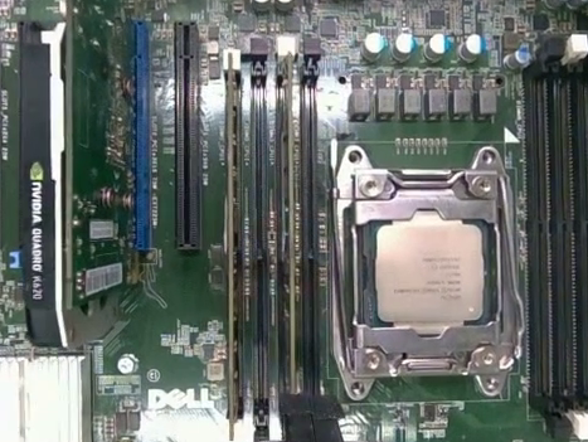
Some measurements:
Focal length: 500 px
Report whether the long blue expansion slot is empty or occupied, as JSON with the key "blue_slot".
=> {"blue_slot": "empty"}
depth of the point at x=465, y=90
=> The camera is 20.4 cm from the point at x=465, y=90.
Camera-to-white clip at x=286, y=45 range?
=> Roughly 18.7 cm from the viewpoint.
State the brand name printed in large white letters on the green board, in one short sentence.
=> The brand name printed on the board is Dell.
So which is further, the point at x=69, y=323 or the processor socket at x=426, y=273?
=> The processor socket at x=426, y=273.
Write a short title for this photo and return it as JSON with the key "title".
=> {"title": "Green computer motherboard seen from above"}
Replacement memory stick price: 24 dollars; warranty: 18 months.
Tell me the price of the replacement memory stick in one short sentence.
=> The replacement memory stick costs 24 dollars.
